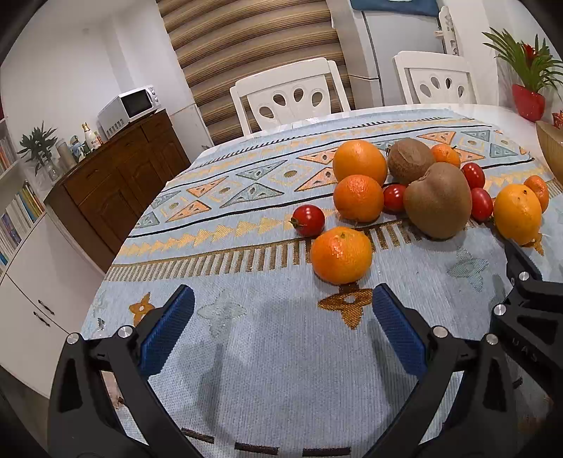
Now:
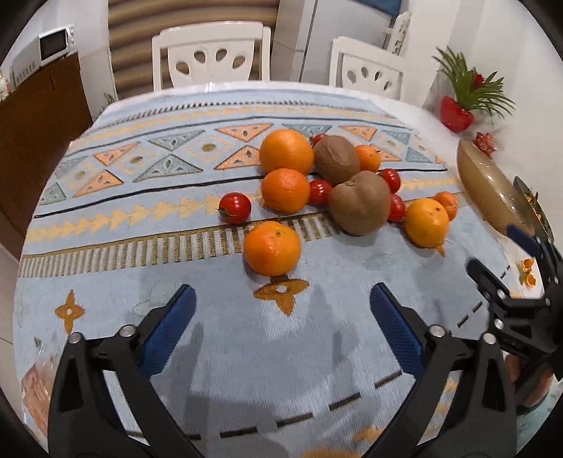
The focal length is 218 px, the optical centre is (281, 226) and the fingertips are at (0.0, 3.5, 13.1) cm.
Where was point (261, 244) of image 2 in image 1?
[326, 247]
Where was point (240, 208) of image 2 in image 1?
[312, 219]
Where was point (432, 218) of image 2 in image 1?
[520, 203]
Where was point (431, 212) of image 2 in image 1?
[519, 196]
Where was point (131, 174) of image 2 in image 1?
[218, 202]
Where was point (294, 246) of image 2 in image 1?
[362, 249]
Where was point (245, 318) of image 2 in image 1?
[305, 330]
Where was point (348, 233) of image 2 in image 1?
[431, 238]
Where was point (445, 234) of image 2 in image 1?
[540, 225]
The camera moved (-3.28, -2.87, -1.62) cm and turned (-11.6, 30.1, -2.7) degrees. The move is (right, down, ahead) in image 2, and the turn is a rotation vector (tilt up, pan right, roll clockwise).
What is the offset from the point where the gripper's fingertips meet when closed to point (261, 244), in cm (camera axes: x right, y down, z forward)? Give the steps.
Match in image 1: (326, 247)
Lens distortion: small
Without the rotation = (326, 247) rotated by (11.6, -30.1, 2.7) degrees = (208, 201)
Parallax in x = 208 − 261 = -53 px
Pixels from centre = 208 − 281 = -73 px
Depth = (focal length × move right − pixels from centre × move ahead) / parallax = (218 × (-3.28) − (-73) × (-1.62)) / (-53) = (-715.04 − 118.26) / (-53) = -833.3 / (-53) = 15.7 cm
Right of the camera = (x − centre x) × depth / focal length = (261 − 281) × 15.7 / 218 = -1.4 cm
Down from the camera = (y − centre y) × depth / focal length = (244 − 226) × 15.7 / 218 = 1.3 cm
Offset = (right, down, depth) − fingertips = (-1.4, 1.3, 15.7) − (0.0, 3.5, 13.1) = (-1.4, -2.2, 2.6) cm
Is that point where the fingertips would close? no
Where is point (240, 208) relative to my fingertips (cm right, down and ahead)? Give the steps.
Match in image 1: (312, 219)
Lens distortion: small
Without the rotation = (312, 219) rotated by (11.6, -30.1, 2.7) degrees = (193, 169)
Parallax in x = 193 − 240 = -47 px
Pixels from centre = 193 − 281 = -88 px
Depth = (focal length × move right − pixels from centre × move ahead) / parallax = (218 × (-3.28) − (-88) × (-1.62)) / (-47) = (-715.04 − 142.56) / (-47) = -857.6 / (-47) = 18.2 cm
Right of the camera = (x − centre x) × depth / focal length = (240 − 281) × 18.2 / 218 = -3.4 cm
Down from the camera = (y − centre y) × depth / focal length = (208 − 226) × 18.2 / 218 = -1.5 cm
Offset = (right, down, depth) − fingertips = (-3.4, -1.5, 18.2) − (0.0, 3.5, 13.1) = (-3.4, -5.0, 5.1) cm
Is that point where the fingertips would close? no
